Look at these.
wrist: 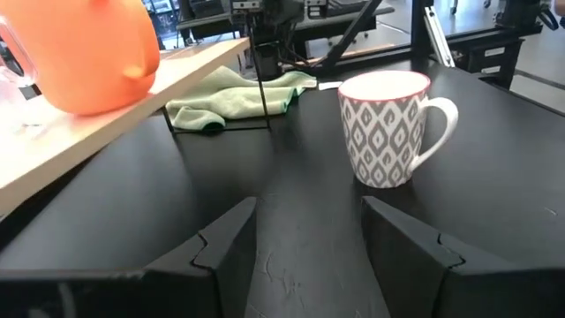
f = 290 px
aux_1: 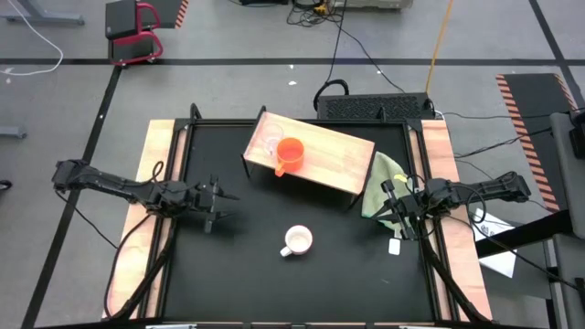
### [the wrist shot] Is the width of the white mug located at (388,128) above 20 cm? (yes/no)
No

